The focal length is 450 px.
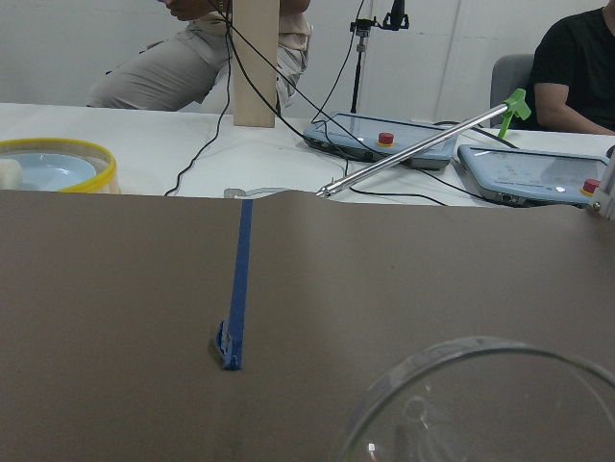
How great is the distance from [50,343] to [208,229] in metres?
0.159

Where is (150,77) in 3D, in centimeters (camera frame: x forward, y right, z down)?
(134.4, -47.4, -46.9)

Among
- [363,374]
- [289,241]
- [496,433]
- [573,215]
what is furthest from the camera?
[573,215]

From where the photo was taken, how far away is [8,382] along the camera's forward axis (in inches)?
9.28

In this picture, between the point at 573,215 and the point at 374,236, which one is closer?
the point at 374,236

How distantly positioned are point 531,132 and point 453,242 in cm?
93.4

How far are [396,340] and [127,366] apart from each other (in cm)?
16.2

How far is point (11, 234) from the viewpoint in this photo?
14.26 inches

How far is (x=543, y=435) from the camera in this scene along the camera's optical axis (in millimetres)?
229

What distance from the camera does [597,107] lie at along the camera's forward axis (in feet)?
5.267

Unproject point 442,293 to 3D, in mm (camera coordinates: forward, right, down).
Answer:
(335, 101, 45)

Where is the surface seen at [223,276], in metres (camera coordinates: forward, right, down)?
(0.332, -0.063, 0.032)

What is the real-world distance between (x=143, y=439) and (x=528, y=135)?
1190 mm

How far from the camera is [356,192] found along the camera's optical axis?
2.444 ft

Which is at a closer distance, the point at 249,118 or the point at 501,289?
the point at 501,289

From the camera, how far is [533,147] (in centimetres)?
104.6

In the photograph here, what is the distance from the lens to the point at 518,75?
1651mm

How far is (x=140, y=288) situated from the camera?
0.313m

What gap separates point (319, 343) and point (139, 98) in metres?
1.268

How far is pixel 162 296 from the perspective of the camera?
0.307 meters

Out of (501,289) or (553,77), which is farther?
(553,77)

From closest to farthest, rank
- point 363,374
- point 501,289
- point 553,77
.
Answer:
point 363,374, point 501,289, point 553,77

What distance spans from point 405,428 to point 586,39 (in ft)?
5.856
